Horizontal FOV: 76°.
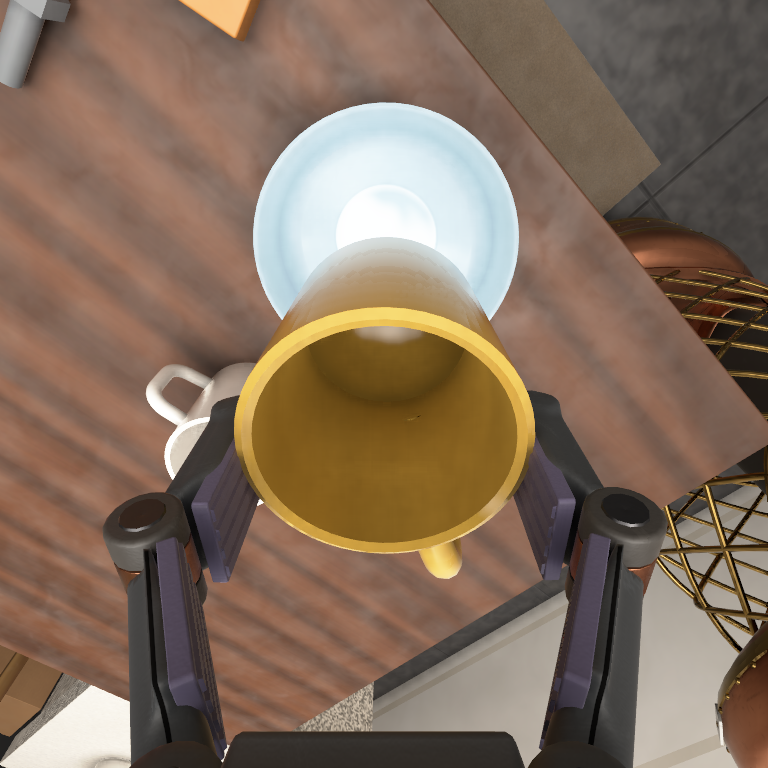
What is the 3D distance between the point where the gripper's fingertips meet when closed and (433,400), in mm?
50

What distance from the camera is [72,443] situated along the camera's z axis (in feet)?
1.598

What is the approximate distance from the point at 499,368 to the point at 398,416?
0.081 metres

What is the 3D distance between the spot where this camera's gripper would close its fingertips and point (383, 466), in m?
0.024

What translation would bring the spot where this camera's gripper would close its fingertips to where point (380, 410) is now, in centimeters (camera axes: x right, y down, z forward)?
(-0.2, -0.8, 5.0)

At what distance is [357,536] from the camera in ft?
0.433

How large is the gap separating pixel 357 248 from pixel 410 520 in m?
0.082

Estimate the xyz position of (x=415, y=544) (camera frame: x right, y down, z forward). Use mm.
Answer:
(8, 42, 130)

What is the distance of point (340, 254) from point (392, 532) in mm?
84

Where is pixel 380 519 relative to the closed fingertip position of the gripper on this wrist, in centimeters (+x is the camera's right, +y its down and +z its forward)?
(-0.1, 2.0, 0.3)

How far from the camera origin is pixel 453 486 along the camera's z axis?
13.9 cm

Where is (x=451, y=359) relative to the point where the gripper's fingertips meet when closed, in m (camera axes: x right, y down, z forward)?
(0.024, -0.027, 0.046)

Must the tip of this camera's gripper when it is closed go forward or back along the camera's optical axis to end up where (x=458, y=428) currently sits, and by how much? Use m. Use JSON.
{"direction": "forward", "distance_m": 0.021}

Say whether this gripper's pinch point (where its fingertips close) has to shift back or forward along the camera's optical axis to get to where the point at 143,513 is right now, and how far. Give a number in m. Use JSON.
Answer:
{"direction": "back", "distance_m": 0.038}

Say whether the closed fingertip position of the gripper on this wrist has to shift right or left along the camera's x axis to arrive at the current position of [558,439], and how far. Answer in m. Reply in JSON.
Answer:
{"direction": "right", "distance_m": 0.041}

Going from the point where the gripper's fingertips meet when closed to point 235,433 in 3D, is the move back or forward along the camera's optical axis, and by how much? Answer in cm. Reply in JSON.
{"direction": "back", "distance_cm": 2.1}

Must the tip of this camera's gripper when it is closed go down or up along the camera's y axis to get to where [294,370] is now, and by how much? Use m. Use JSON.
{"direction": "up", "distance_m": 0.022}

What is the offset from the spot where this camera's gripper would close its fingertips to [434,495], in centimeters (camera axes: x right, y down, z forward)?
(1.4, 1.4, 0.6)

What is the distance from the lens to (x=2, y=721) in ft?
6.164

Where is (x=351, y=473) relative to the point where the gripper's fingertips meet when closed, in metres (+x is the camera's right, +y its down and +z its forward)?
(-0.010, 0.010, 0.017)
